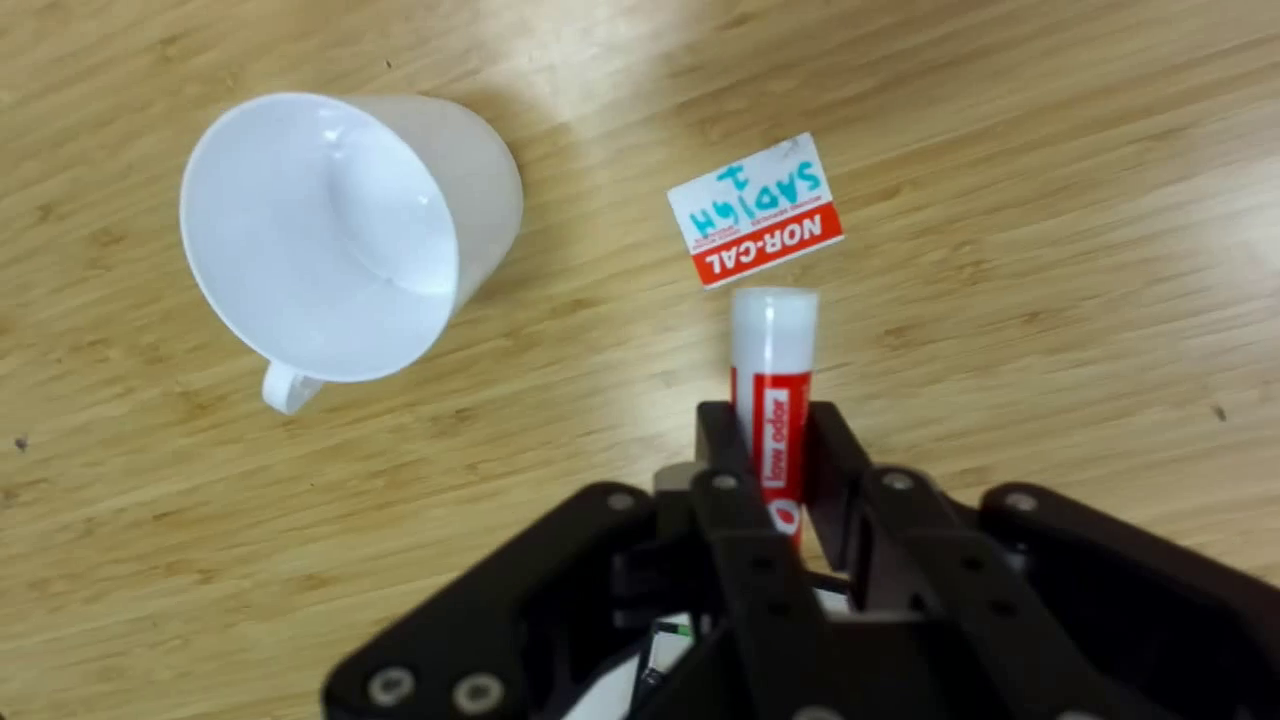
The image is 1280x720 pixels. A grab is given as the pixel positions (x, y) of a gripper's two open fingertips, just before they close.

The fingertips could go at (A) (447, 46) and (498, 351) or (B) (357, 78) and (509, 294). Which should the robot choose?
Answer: B

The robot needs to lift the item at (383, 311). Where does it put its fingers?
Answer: [[369, 69], [494, 304]]

